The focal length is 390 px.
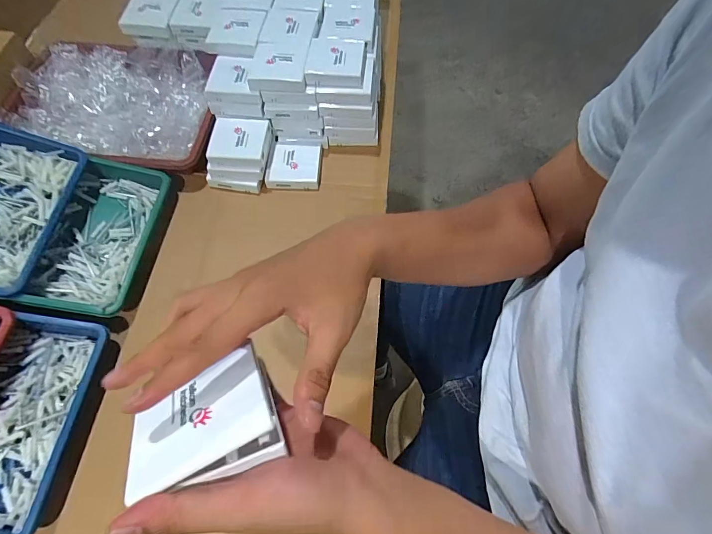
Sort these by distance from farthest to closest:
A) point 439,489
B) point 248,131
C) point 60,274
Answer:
point 248,131
point 60,274
point 439,489

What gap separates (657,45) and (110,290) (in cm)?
63.2

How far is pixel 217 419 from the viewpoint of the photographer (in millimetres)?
232

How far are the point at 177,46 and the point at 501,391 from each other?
749 mm

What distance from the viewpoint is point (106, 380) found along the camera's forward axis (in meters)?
0.25

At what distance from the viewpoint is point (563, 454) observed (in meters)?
0.30

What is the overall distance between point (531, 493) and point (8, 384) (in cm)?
59.4

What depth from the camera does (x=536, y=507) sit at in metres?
0.35

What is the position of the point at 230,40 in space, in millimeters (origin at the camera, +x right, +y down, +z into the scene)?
(-201, -360, 603)

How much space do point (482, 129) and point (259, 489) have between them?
5.894ft

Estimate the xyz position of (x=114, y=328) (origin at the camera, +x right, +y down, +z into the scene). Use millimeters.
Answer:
(-332, 84, 528)

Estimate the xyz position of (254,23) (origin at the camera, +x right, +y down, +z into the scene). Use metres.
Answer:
(-0.165, -0.393, 0.613)

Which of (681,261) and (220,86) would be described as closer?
(681,261)

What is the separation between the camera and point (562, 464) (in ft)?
1.00

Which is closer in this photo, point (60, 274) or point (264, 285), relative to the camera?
point (264, 285)

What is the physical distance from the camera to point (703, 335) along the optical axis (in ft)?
0.69

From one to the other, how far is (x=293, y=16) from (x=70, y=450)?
0.69 meters

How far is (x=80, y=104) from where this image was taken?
25.69 inches

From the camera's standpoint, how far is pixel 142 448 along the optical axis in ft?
0.76

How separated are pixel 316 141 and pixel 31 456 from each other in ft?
1.88

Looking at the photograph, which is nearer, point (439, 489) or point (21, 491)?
point (439, 489)

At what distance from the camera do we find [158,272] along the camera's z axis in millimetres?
568

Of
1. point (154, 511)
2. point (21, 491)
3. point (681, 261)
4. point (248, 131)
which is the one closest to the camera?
point (154, 511)
